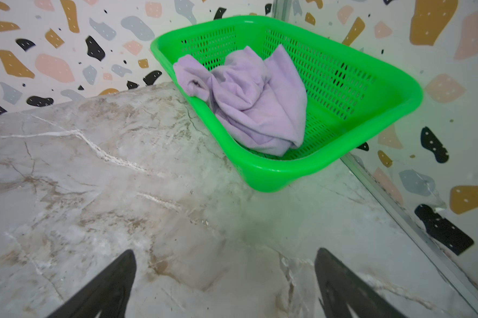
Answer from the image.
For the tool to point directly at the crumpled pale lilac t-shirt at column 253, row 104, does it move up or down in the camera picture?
up
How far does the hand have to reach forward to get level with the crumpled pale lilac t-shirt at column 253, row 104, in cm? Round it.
22
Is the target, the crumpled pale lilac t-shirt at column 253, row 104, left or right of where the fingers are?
right
